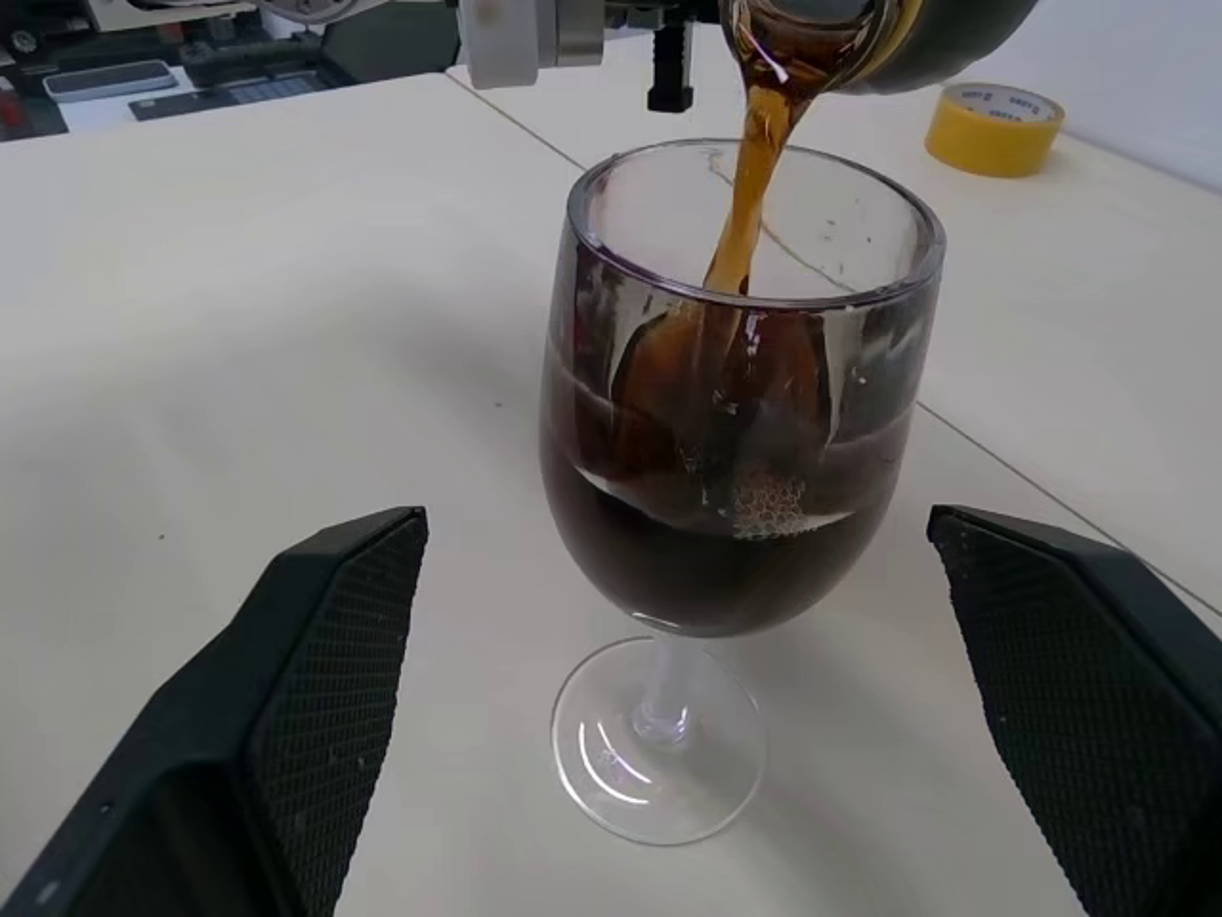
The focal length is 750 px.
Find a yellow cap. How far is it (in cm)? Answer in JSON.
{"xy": [990, 128], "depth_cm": 51.5}
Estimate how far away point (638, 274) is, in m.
0.11
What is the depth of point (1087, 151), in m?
0.57
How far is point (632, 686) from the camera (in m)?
0.24
